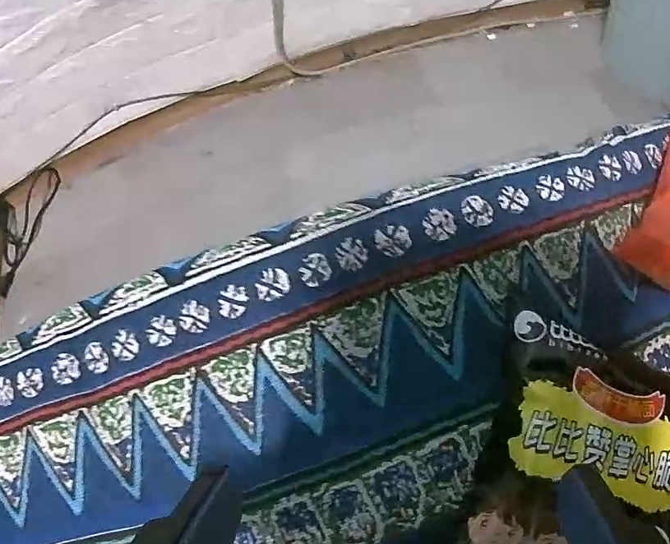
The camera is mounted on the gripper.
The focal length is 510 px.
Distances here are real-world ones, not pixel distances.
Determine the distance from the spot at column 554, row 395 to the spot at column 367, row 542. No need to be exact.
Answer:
About 3 in
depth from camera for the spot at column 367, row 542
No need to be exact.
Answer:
About 6 in
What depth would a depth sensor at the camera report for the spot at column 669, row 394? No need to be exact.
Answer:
About 5 in
